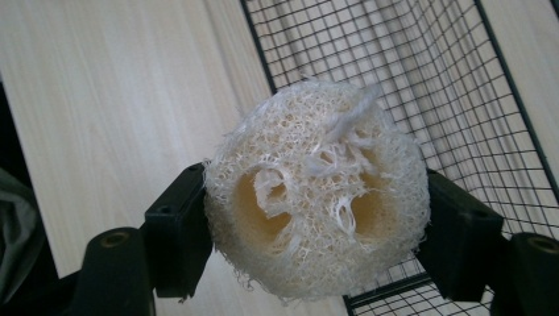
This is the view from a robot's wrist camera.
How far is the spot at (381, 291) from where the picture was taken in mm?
Somewhere near 251 millimeters.
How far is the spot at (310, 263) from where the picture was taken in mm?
Somewhere near 69 millimeters.
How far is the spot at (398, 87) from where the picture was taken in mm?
Somewhere near 259 millimeters.
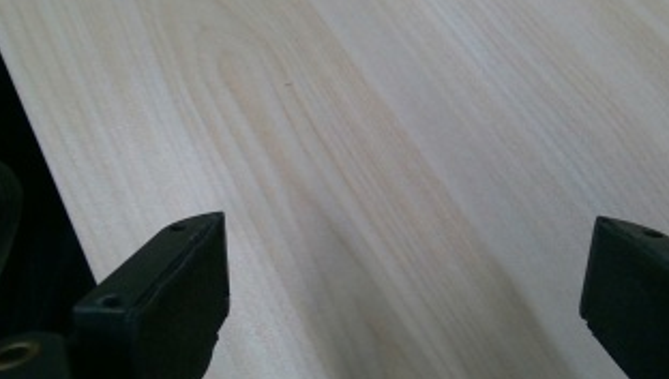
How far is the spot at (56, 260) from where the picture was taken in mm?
Somewhere near 273 millimeters.
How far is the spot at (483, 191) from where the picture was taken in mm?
Somewhere near 135 millimeters.
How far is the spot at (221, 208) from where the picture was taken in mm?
Somewhere near 150 millimeters.
